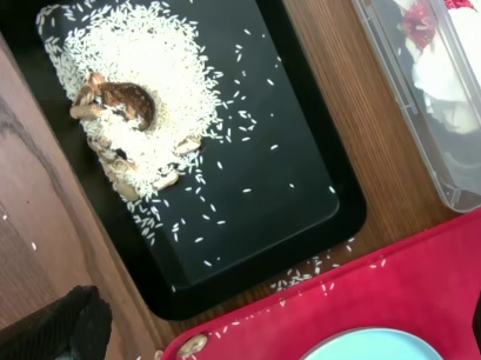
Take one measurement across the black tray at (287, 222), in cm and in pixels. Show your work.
True size ~ 19.3 cm
Edge pixels: (69, 159), (299, 44)
Size in the image = sqrt((299 - 69)**2 + (159 - 44)**2) = 257 px
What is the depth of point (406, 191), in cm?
36.1
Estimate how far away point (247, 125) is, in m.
0.325
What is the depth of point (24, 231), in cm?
30.0
